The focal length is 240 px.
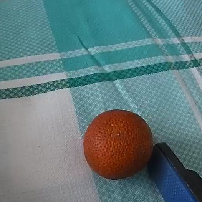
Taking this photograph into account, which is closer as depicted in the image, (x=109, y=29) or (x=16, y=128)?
(x=16, y=128)

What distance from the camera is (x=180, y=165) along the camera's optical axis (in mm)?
96

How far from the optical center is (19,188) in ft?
0.328

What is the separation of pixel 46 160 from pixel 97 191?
0.095ft

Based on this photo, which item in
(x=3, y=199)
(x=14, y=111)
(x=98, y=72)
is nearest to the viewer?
(x=3, y=199)

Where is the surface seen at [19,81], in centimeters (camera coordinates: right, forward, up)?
(-4.7, 13.1, 1.1)

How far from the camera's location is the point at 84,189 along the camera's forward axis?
10.5 centimetres

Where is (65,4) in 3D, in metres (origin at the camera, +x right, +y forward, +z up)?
(-0.026, 0.175, 0.076)

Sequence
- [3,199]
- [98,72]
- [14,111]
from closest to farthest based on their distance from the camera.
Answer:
[3,199] < [14,111] < [98,72]

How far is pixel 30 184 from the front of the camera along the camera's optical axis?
0.102 m

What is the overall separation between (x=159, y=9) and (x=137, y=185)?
0.145m

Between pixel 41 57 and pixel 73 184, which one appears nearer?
pixel 73 184

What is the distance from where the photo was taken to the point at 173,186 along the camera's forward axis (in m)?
0.091

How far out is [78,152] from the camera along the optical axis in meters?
0.114

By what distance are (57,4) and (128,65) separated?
0.078 metres

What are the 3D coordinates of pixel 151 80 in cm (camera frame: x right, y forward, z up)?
(3.1, 14.4, 1.2)

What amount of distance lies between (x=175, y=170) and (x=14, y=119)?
0.271 feet

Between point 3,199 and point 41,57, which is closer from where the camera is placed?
point 3,199

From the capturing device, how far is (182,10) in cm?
19.5

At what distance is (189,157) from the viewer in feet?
0.395

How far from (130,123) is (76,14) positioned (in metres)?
0.105

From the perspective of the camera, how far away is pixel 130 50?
0.156 meters
